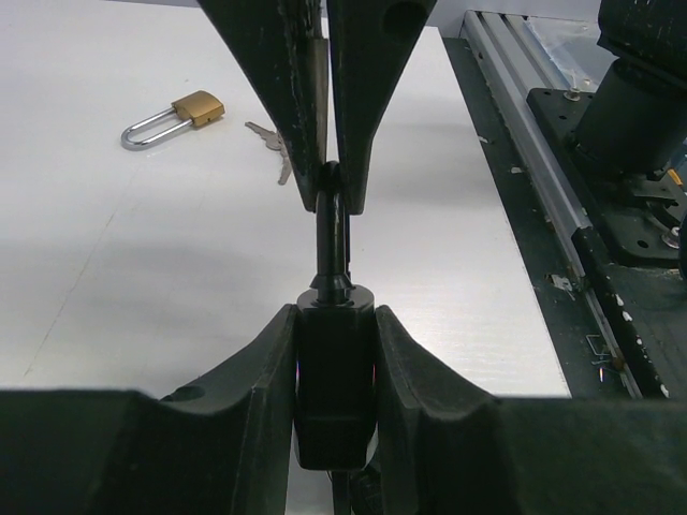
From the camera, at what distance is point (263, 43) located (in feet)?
0.267

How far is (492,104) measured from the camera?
0.397m

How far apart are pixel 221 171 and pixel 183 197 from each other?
3.3 centimetres

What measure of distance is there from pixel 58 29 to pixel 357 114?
447 mm

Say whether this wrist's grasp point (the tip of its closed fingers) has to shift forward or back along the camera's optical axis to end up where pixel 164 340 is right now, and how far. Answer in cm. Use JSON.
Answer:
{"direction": "forward", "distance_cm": 4.1}

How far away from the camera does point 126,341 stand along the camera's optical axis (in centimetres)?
18.8

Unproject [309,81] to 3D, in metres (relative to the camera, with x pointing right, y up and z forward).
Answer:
(-0.008, 0.041, 0.094)

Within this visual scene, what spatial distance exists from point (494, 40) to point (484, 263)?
34.5 cm

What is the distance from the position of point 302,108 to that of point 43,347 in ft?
0.548

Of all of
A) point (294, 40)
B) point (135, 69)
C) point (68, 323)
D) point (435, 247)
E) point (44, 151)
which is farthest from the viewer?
point (135, 69)

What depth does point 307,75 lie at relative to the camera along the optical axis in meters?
0.092

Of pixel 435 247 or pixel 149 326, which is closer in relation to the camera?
pixel 149 326

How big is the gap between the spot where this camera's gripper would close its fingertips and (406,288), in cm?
8.1

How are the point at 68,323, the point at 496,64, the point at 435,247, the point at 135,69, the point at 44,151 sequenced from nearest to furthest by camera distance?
the point at 68,323 → the point at 435,247 → the point at 44,151 → the point at 135,69 → the point at 496,64

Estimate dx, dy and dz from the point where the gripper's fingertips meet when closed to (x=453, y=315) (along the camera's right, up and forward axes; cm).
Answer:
(5.8, -0.8, 6.3)

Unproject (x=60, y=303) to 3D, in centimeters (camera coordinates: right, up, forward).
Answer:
(-13.7, -1.9, 19.9)

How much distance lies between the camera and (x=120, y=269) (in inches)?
8.43

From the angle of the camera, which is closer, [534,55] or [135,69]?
[135,69]

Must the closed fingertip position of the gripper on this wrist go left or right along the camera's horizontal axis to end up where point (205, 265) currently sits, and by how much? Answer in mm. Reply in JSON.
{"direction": "left", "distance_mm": 71}

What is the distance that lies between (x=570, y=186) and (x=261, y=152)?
21.7 cm

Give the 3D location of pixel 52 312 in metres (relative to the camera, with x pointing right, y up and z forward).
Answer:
(-0.139, -0.023, 0.195)

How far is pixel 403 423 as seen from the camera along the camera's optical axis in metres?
0.064

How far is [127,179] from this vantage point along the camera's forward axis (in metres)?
0.261

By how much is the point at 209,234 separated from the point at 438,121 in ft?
0.679

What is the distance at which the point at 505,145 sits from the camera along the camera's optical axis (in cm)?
35.2

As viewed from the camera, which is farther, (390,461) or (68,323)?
(68,323)

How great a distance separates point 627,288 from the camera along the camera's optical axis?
230 millimetres
